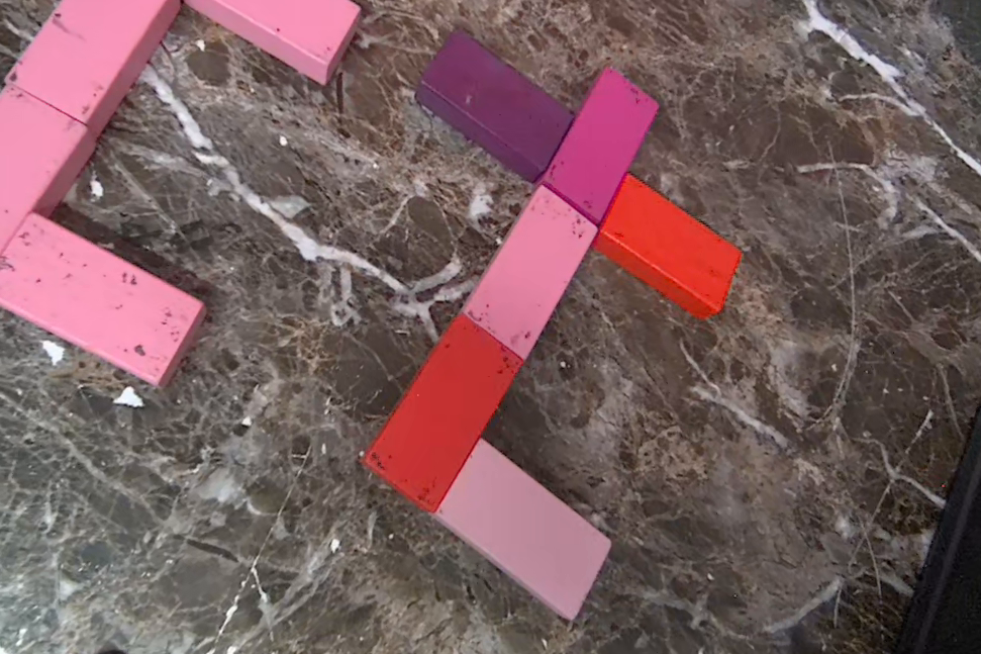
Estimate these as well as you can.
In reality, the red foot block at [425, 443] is one inch wide.
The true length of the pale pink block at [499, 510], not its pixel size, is two inches.
